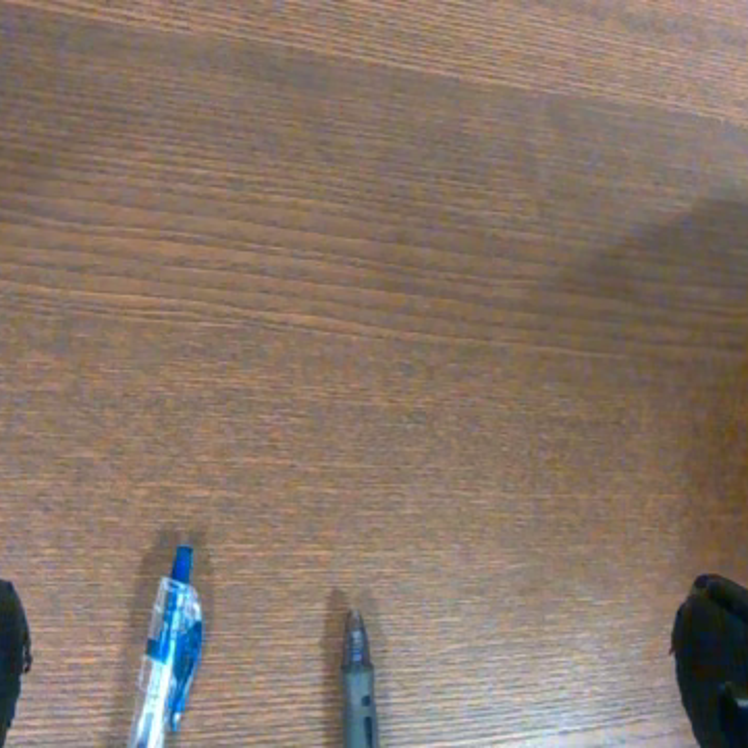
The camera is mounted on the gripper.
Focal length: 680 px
Is it false that the blue pen at [173, 657] sits right of the photo's centre?
(a) no
(b) yes
=> b
If I nudge the blue pen at [173, 657] away from the dark grey pen at [356, 665], which way does it travel in the photo, right or left?
(a) right
(b) left
=> b
